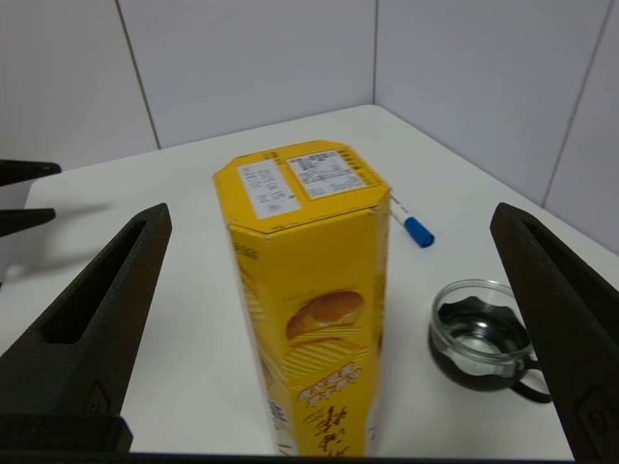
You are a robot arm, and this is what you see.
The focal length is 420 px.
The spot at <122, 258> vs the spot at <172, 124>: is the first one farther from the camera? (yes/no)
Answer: No
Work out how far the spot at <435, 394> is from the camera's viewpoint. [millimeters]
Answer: 322
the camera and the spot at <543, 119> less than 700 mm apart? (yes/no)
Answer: Yes
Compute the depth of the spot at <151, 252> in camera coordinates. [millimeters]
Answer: 103
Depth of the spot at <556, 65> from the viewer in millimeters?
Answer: 436
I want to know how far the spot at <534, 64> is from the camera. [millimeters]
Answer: 460
